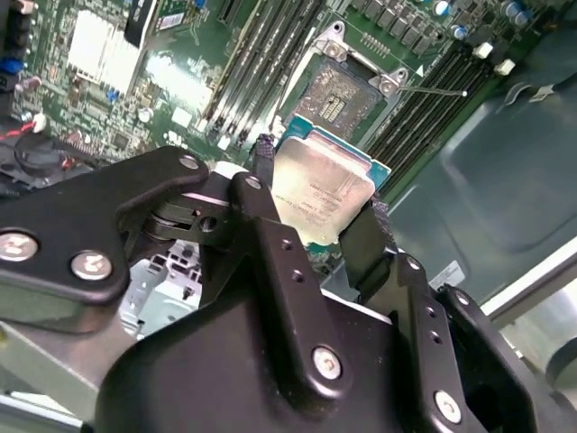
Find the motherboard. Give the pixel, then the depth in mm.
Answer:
(172, 81), 265 mm

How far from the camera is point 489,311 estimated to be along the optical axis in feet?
0.558

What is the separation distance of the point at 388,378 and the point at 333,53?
223 millimetres

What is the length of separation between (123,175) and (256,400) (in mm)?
59

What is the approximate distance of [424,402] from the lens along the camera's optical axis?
65 mm

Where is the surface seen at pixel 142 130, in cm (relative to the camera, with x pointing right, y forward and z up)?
(-11.6, 28.7, 6.8)

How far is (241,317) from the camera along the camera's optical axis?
0.231 feet

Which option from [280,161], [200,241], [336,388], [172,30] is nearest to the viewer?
[336,388]

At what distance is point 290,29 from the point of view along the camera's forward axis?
240mm

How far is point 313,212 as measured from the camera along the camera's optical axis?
0.492ft

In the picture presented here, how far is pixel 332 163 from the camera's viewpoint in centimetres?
13.8

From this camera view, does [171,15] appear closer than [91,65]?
Yes

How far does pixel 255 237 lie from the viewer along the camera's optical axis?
86 millimetres

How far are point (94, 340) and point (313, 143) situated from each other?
10.0cm

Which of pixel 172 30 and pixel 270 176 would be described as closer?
pixel 270 176

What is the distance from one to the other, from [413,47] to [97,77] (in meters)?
0.225

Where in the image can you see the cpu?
(315, 176)

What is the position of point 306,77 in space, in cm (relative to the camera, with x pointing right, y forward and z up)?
(1.4, 25.7, 9.9)

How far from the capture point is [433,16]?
233 millimetres
